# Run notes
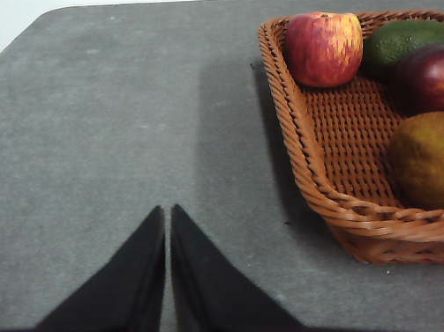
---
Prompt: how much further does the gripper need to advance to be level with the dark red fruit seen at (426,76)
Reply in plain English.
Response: Something like 7.8 inches.

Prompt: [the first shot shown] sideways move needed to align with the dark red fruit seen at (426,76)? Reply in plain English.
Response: Roughly 7.8 inches right.

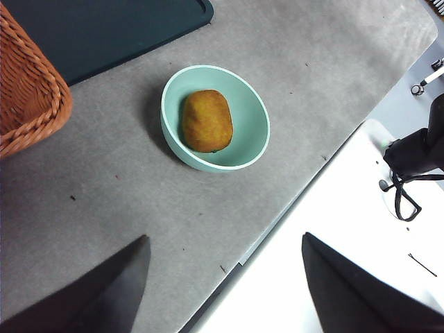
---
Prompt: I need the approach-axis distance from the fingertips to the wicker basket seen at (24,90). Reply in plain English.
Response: 6.6 inches ahead.

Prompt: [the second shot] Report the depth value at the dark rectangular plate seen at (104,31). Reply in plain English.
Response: About 14.1 inches.

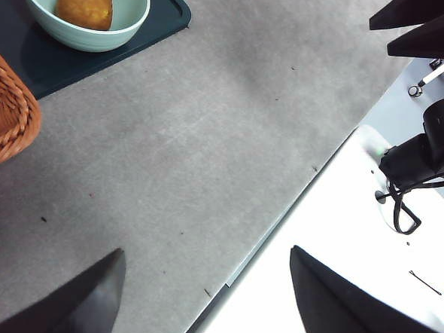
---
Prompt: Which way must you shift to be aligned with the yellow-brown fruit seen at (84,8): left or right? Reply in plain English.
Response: Left.

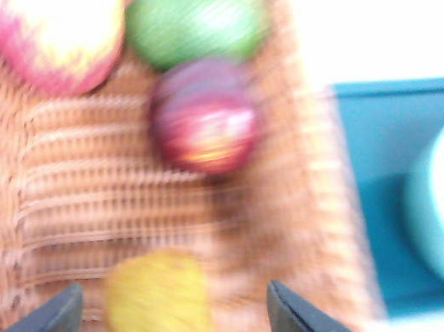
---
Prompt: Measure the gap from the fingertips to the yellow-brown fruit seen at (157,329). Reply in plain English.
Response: Looks like 1.9 inches.

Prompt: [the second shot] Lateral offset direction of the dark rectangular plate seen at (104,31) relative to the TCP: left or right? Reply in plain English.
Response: For the dark rectangular plate seen at (104,31), it's left.

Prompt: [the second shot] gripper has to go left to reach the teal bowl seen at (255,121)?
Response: No.

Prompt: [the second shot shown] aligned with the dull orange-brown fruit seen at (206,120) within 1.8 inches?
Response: Yes.

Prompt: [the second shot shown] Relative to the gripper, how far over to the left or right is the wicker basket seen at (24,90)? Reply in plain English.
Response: Estimate: 6.8 inches left.

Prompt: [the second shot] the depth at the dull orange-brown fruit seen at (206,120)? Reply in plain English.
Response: About 12.7 inches from the camera.

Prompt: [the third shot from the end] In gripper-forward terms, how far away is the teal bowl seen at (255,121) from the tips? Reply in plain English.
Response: 9.9 inches.

